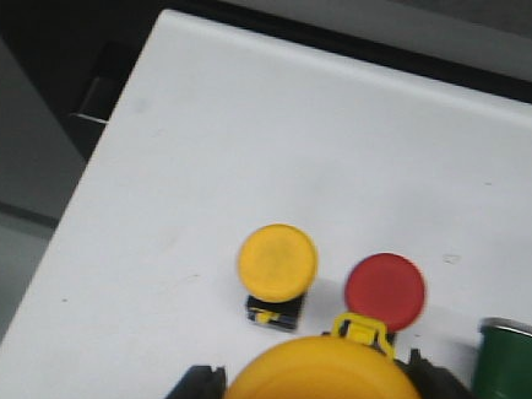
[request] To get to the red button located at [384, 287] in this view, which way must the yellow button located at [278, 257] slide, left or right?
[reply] right
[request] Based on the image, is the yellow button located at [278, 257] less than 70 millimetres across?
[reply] Yes
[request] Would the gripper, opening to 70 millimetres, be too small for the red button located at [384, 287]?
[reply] No
